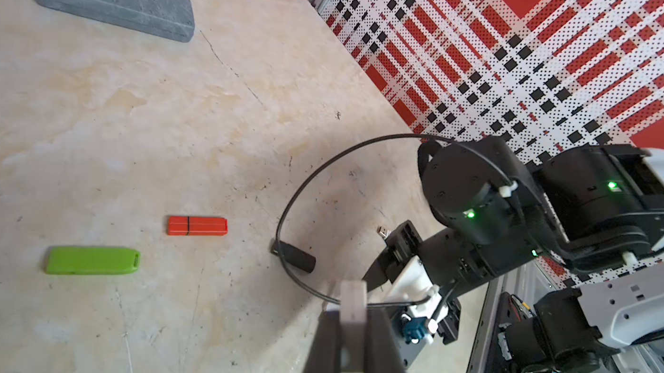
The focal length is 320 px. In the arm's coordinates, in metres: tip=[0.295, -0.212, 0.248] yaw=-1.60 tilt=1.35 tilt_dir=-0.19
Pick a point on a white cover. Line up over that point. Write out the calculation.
White cover: pixel (352, 297)
Going straight down, the gripper lands at: (351, 326)
Offset right in the picture ≈ -0.002 m
Offset up in the picture ≈ 0.006 m
Picture right, in the arm's axes = (cos(yaw), sin(yaw)) = (cos(-1.60), sin(-1.60)) = (-0.029, -1.000)
Picture up, in the arm's axes = (-sin(yaw), cos(yaw)) = (1.000, -0.029)
Move = offset right × picture right + offset up × picture up = -0.002 × (-0.029, -1.000) + 0.006 × (1.000, -0.029) = (0.006, 0.002) m
Goal = tip + move = (0.295, -0.212) + (0.006, 0.002) = (0.301, -0.210) m
Length of the move = √(0.006² + 0.002²) = 0.006 m
Lined up to begin with (within 0.02 m)? 0.006 < 0.02, so yes
